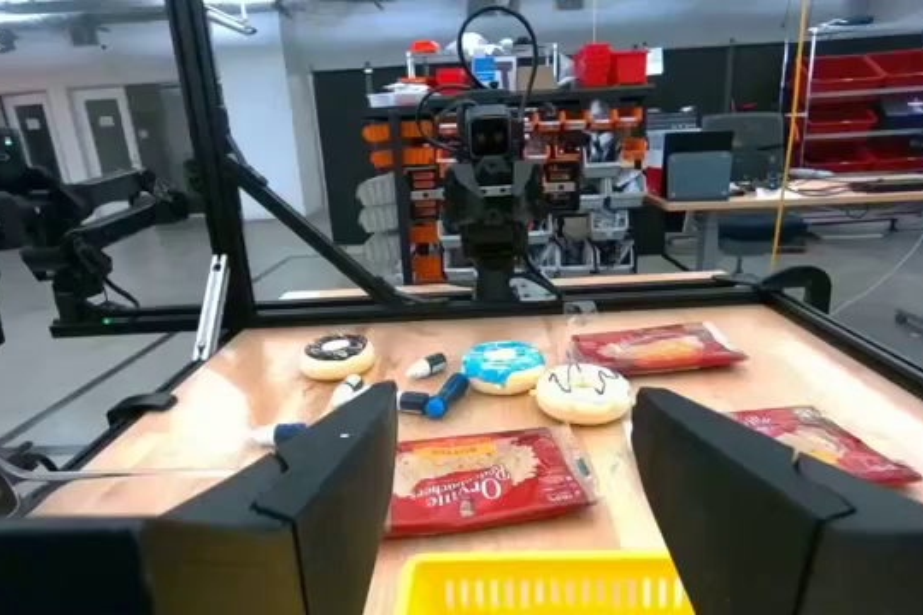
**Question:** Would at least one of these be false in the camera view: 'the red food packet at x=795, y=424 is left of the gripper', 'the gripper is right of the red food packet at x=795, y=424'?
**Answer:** yes

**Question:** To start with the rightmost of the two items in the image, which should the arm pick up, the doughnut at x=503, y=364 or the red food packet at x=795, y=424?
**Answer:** the red food packet

